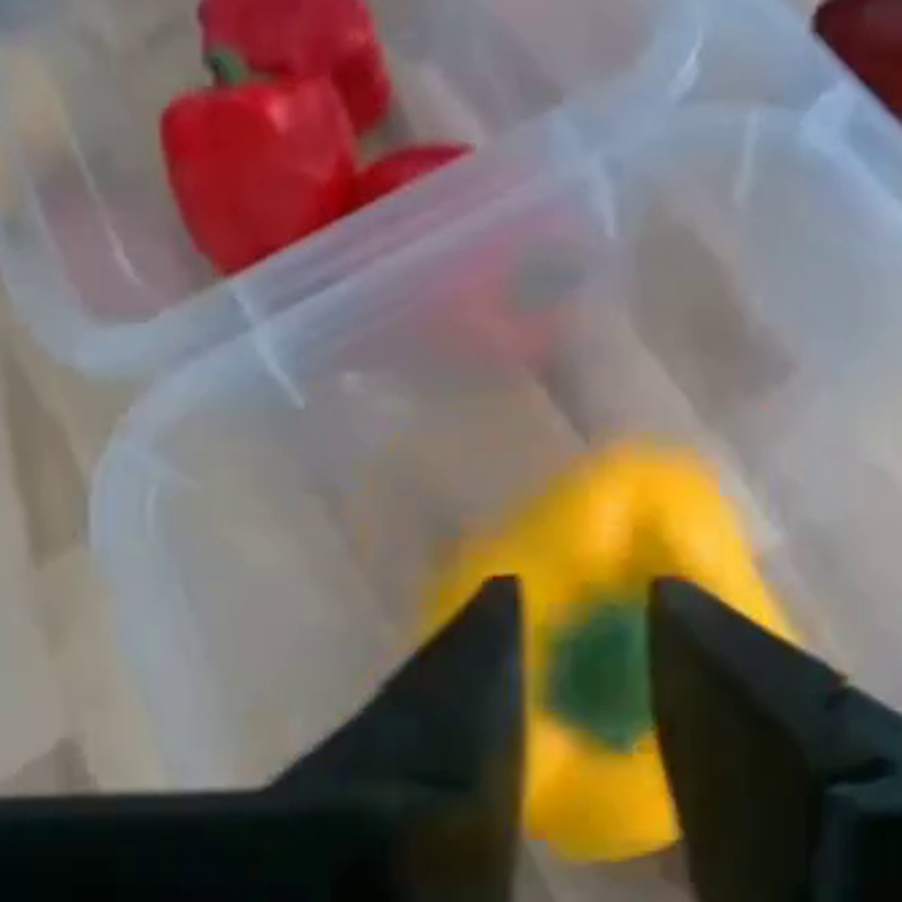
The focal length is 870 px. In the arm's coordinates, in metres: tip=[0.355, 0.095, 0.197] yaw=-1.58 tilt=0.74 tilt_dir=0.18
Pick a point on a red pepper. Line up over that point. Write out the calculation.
Red pepper: at (262, 154)
Spot straight below the gripper: (657, 732)
Offset right in the image ≈ -0.126 m
Offset up in the image ≈ 0.191 m
Image right, in the arm's axes = (cos(yaw), sin(yaw)) = (cos(-1.58), sin(-1.58)) = (-0.009, -1.000)
Image up, in the arm's axes = (-sin(yaw), cos(yaw)) = (1.000, -0.009)
Move = offset right × image right + offset up × image up = -0.126 × (-0.009, -1.000) + 0.191 × (1.000, -0.009) = (0.192, 0.124) m
New position = tip + move = (0.355, 0.095) + (0.192, 0.124) = (0.547, 0.219) m
Distance to move = √(0.192² + 0.124²) = 0.229 m
Lined up to begin with (within 0.02 m)? 0.229 ≥ 0.02, so no
